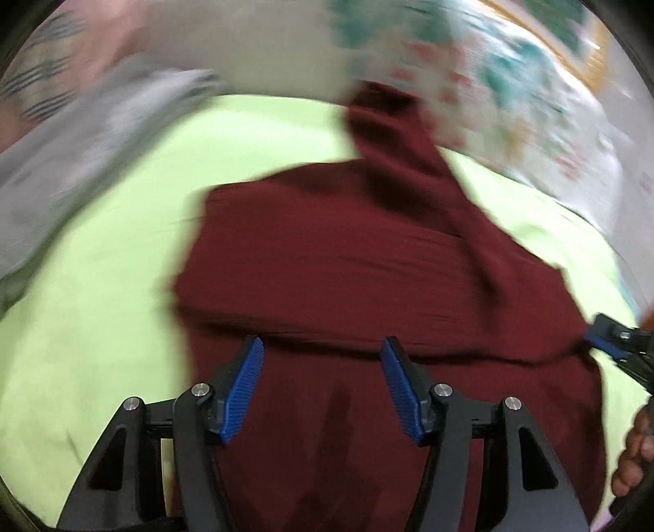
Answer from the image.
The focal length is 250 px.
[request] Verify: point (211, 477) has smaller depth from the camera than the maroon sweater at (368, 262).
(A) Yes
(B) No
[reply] (A) Yes
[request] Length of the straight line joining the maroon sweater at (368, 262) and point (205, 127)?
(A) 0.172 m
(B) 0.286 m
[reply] (B) 0.286 m
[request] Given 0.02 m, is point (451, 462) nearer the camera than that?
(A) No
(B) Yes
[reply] (A) No
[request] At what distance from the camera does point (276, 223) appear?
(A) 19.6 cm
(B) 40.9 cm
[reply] (A) 19.6 cm
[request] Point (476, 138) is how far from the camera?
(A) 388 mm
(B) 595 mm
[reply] (A) 388 mm
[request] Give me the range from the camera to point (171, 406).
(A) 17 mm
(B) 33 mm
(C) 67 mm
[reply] (C) 67 mm
